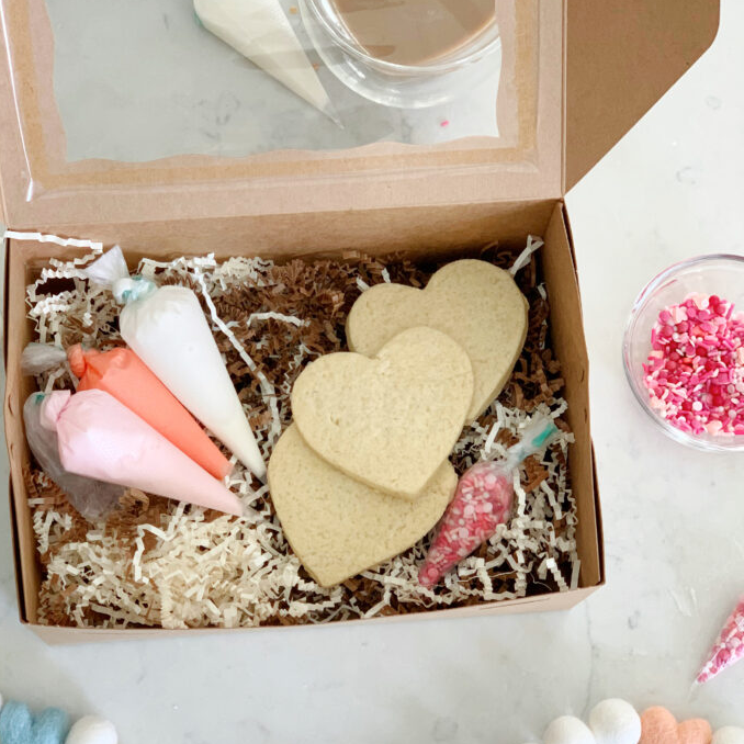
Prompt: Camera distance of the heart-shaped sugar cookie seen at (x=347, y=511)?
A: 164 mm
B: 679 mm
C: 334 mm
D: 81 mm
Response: B

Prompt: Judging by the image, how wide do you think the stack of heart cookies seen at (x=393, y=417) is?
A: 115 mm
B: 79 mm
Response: B

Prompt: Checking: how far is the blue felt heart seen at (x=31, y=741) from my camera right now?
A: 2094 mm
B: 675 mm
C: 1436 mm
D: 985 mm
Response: B

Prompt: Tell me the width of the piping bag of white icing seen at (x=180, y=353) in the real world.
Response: 30 mm.

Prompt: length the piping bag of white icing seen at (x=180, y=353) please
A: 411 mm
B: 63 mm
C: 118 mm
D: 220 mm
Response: C

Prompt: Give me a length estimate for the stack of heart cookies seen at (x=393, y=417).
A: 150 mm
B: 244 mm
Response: A

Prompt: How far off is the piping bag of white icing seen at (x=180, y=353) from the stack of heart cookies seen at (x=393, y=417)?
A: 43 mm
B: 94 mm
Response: B

